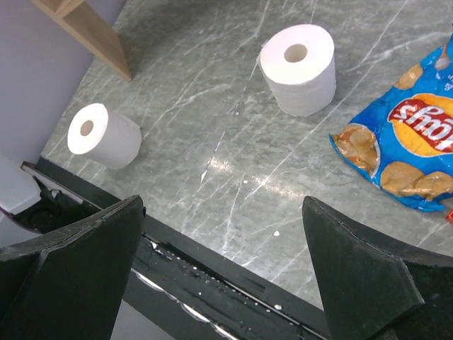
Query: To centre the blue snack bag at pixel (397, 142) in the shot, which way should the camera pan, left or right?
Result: Right
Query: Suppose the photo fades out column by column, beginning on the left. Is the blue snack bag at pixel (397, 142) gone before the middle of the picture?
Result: No
